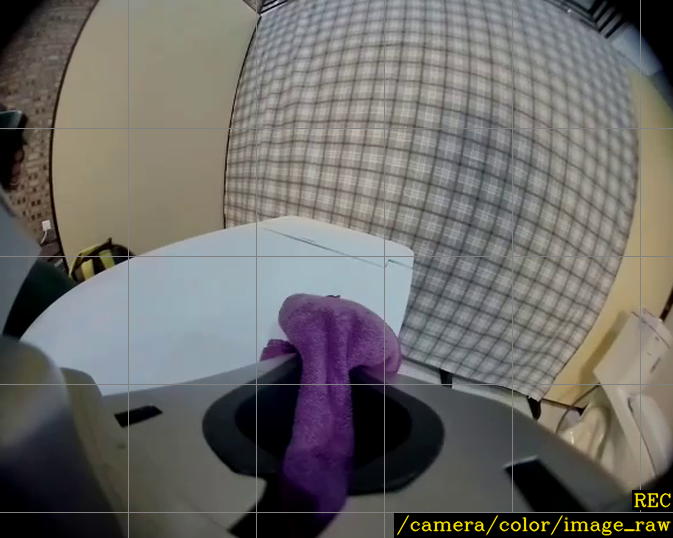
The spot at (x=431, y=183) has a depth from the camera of 18.6 inches.
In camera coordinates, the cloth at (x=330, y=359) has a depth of 3.9 inches.
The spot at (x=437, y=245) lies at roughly 20.6 inches from the camera.
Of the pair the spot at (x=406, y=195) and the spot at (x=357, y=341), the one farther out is the spot at (x=406, y=195).
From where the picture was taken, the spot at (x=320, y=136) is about 22.3 inches away.
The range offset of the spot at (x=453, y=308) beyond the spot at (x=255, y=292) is 14.0 inches.
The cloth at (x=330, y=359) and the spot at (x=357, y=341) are 0.8 inches apart.
